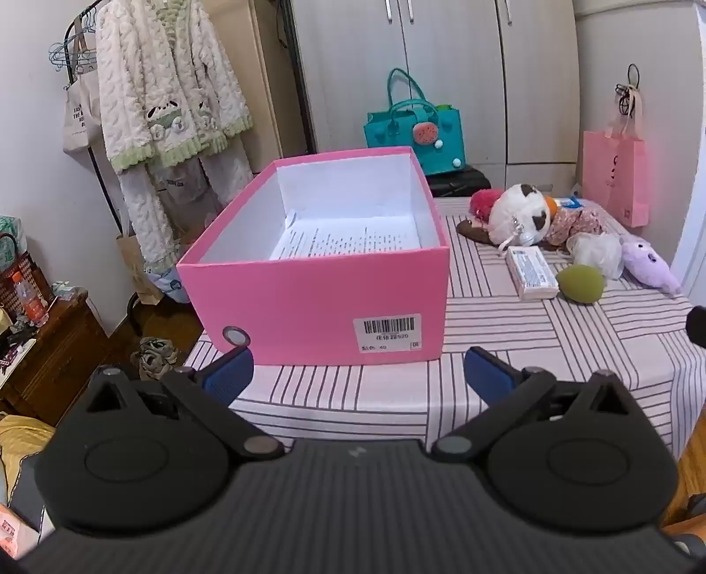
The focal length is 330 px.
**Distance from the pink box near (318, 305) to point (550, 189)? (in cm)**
Best guess: 132 cm.

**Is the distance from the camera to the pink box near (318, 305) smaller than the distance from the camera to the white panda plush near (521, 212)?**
yes

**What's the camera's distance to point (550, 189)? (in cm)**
Around 118 cm.

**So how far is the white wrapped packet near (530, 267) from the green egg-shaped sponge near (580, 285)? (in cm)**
Best guess: 6 cm.

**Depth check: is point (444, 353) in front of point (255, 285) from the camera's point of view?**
no

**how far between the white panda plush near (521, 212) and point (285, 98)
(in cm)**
Around 118 cm, point to point.

